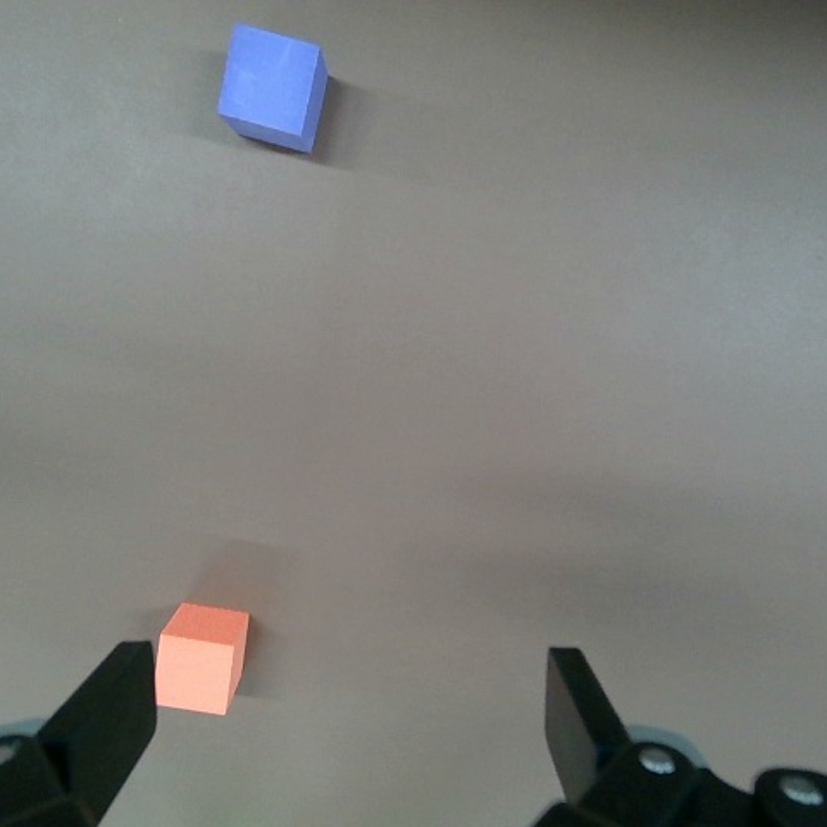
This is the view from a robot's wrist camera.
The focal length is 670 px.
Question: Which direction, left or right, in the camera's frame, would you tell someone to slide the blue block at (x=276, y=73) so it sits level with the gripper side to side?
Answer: Right

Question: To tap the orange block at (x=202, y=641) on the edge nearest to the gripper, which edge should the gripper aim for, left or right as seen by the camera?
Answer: Right

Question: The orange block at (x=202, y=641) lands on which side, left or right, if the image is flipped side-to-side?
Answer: Right

